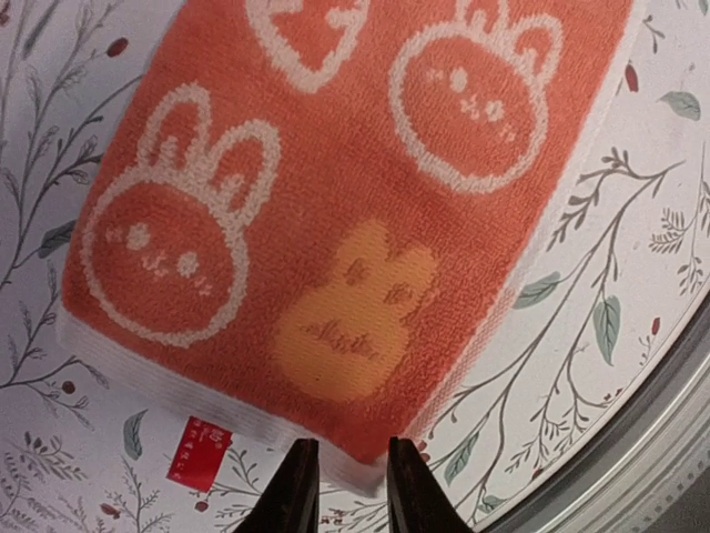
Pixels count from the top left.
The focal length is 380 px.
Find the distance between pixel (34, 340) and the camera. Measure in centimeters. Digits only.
11
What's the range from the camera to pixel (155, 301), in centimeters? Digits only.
10
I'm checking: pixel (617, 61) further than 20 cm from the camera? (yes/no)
No
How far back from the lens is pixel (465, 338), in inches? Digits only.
5
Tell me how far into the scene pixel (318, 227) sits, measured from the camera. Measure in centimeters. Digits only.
10
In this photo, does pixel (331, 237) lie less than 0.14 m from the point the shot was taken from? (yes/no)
Yes
